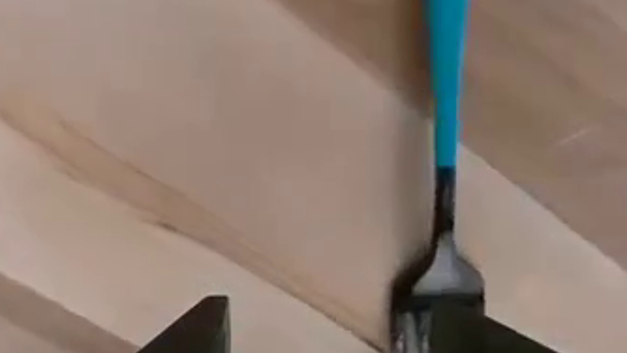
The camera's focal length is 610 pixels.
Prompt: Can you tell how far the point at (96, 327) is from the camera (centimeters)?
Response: approx. 15.3 centimeters

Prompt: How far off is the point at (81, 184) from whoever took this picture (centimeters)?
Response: approx. 13.3 centimeters

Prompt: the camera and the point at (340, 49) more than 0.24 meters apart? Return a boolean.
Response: false

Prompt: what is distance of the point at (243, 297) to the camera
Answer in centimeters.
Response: approx. 14.8 centimeters

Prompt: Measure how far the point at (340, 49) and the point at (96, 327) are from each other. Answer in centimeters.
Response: approx. 9.4 centimeters

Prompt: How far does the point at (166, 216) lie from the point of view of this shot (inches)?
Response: approx. 5.4 inches

